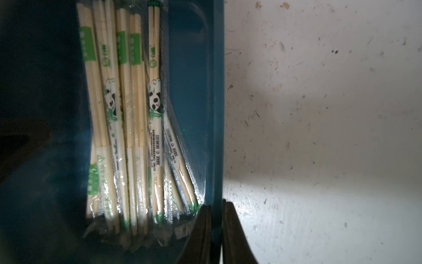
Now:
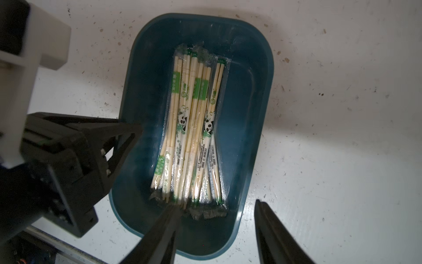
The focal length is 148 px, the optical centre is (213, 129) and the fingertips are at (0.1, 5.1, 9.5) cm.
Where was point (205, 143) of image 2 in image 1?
[155, 128]
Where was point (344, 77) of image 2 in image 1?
[363, 26]
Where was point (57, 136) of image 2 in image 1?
out of view
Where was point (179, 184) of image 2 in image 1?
[126, 199]
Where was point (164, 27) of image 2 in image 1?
out of view
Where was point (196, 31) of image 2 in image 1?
out of view
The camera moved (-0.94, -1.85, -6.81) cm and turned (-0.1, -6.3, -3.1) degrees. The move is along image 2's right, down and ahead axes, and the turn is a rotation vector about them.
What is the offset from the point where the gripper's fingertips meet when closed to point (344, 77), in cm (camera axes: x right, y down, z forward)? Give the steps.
Match in image 1: (363, 26)
Lens distortion: small
With the camera's turn undone = (363, 26) rotated by (0.1, 6.3, 3.1) degrees = (407, 21)
Disparity in x = 407 − 344 = 63 px
Pixels from centre = 407 − 213 = 194 px
Depth = (focal length × move right − pixels from centre × move ahead) ÷ disparity = (148 × (-0.94) − 194 × (-6.81)) ÷ 63 = (-139.12 − (-1321.14)) ÷ 63 = 1182.02 ÷ 63 = 18.8 cm
Right of the camera ≈ 16.6 cm
Down from the camera ≈ -6.2 cm
From the fingertips = (right, down, depth) − fingertips = (16.6, -6.2, 18.8) − (0.1, 5.1, 9.5) = (16.5, -11.3, 9.3) cm
If I closed now, would that point be between the fingertips? no
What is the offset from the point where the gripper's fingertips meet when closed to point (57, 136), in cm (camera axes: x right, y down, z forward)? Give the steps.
Match in image 1: out of view, so can't triangulate
Estimated depth ≈ 10.1 cm
Right of the camera = (x − centre x) × depth ÷ focal length = (57 − 213) × 10.1 ÷ 148 = -10.6 cm
Down from the camera = (y − centre y) × depth ÷ focal length = (136 − 129) × 10.1 ÷ 148 = 0.5 cm
From the fingertips = (right, down, depth) − fingertips = (-10.6, 0.5, 10.1) − (0.1, 5.1, 9.5) = (-10.7, -4.6, 0.6) cm
If I closed now, would that point be between the fingertips? no
